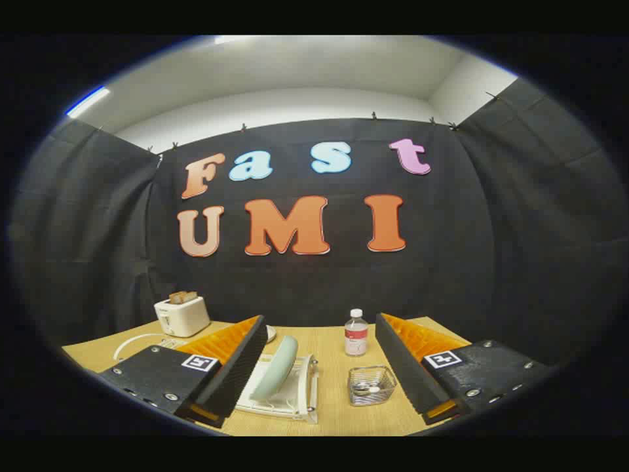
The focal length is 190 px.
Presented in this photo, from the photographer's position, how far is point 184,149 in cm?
81.8

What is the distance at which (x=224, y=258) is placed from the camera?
735 mm

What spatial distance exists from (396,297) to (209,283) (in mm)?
807

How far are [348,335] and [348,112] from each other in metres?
1.007

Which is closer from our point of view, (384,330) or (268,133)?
(384,330)

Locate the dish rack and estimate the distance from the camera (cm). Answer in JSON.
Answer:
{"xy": [288, 396], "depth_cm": 27.5}

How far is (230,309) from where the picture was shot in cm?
70.8

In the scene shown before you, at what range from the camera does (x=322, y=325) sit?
68.6 cm

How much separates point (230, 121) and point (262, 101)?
21.5cm

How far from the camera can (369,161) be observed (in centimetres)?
75.2

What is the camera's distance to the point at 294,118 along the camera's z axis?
2.768ft

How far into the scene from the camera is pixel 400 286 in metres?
0.687

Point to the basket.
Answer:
[372, 385]

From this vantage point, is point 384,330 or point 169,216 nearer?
point 384,330

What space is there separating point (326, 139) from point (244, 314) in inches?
33.34

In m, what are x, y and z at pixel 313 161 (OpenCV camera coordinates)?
(0.001, -0.317, 0.761)

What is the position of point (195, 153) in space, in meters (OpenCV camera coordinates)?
(-0.623, -0.475, 0.808)

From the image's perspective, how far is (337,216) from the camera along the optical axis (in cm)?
72.9
